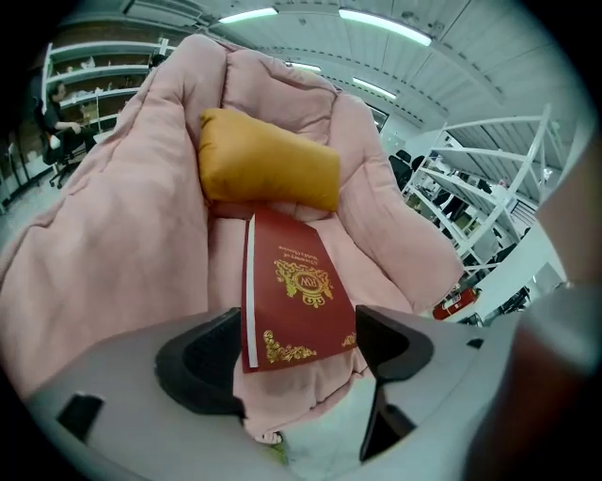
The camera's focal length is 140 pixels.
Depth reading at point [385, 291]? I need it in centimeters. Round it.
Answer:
28
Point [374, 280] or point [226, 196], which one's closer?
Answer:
point [226, 196]
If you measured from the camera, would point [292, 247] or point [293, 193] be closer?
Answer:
point [292, 247]
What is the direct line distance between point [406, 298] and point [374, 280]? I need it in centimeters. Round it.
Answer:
9
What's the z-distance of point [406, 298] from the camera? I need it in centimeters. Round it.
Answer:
27
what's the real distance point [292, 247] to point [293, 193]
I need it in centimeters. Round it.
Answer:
13
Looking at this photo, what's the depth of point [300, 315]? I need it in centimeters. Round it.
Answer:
16
